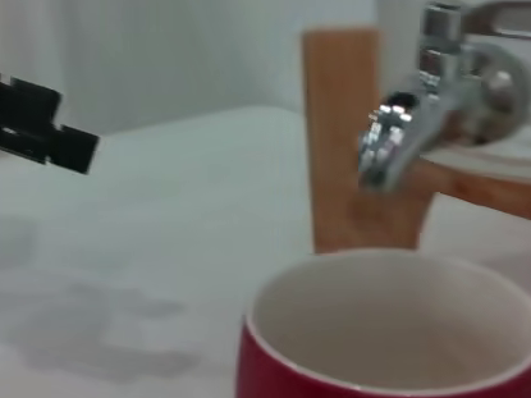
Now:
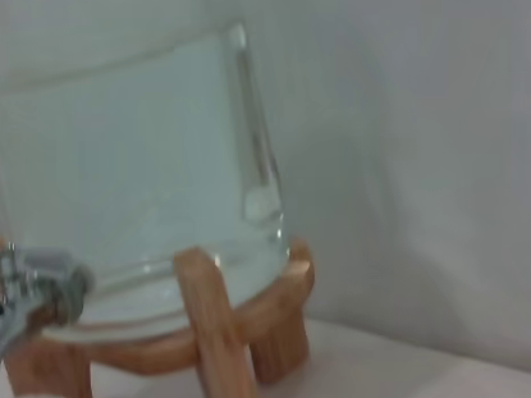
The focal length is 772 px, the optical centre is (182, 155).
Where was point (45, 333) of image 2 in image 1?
[434, 154]
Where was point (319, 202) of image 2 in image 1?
out of view
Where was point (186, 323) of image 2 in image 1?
out of view
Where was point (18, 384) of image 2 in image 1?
[322, 226]
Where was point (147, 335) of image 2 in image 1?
out of view
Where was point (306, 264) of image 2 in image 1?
out of view
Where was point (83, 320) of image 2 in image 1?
[503, 145]
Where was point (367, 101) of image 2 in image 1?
out of view
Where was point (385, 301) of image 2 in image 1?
out of view
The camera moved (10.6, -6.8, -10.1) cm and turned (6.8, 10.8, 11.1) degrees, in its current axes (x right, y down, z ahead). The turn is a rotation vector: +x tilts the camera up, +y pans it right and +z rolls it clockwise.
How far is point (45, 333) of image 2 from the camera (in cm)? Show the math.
Same point in image 1: (434, 154)
Lens distortion: small
Without the rotation = (434, 154) rotated by (-6.8, -10.8, -11.1) degrees = (286, 211)
Disparity in x = 286 - 45 = 241 px
Pixels from centre = 286 - 182 = 104 px
Depth = (focal length * move right - pixels from centre * move ahead) / disparity = (772 * 10.6 - 104 * (-10.1)) / 241 = (8183.2 - (-1050.4)) / 241 = 9233.6 / 241 = 38.3 cm
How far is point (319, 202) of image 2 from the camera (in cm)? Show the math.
Same point in image 1: out of view, so can't triangulate
Depth by eye ≈ 53.9 cm
